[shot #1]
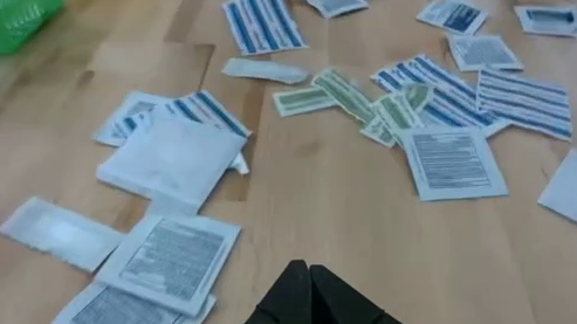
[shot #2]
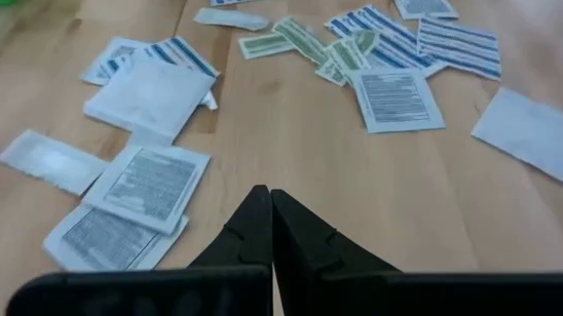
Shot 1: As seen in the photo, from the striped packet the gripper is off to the left.
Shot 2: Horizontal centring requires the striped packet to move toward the left.
